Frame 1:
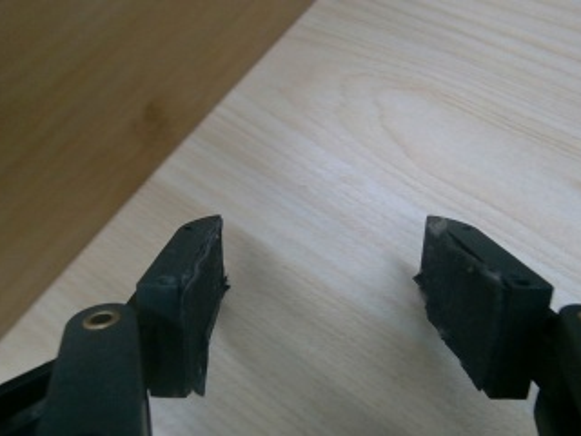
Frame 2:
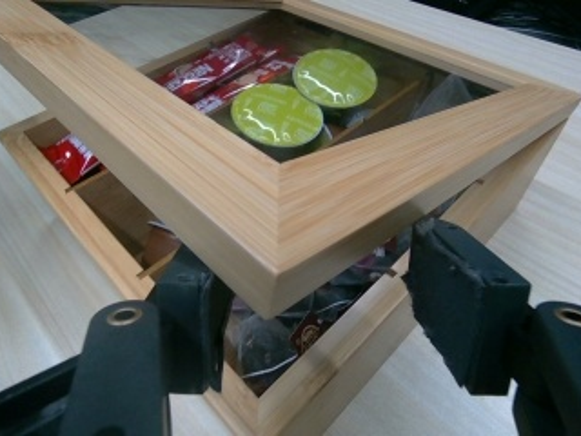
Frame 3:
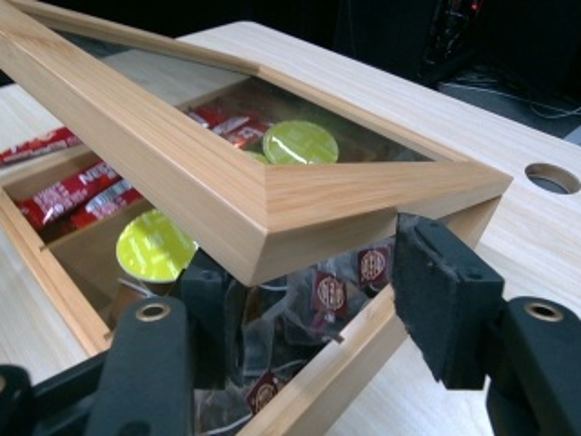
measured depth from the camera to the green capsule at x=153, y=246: 19 cm
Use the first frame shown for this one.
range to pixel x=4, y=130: 8 cm
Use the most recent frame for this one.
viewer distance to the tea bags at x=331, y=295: 19 cm
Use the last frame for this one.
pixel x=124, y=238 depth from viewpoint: 20 cm
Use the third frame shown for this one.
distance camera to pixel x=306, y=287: 19 cm
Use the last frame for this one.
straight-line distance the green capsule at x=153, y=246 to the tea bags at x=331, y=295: 9 cm
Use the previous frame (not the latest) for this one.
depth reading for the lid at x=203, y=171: 8 cm
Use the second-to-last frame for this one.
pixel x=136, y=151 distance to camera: 8 cm
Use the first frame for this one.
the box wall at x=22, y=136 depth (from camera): 9 cm
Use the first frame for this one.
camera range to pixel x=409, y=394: 10 cm
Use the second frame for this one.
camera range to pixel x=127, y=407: 5 cm
